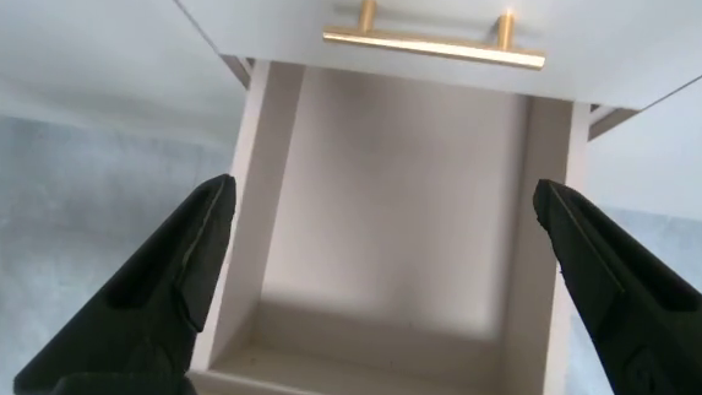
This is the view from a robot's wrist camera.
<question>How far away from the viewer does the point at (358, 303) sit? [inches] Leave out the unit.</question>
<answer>19.9</answer>
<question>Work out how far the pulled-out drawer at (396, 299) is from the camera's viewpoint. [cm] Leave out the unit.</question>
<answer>50.1</answer>
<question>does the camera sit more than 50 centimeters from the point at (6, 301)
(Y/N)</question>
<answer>Y</answer>
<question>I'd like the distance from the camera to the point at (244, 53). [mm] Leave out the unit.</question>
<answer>330</answer>
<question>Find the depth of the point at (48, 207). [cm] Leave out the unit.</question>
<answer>91.5</answer>
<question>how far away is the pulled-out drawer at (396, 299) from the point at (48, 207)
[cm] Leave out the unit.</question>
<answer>85.4</answer>
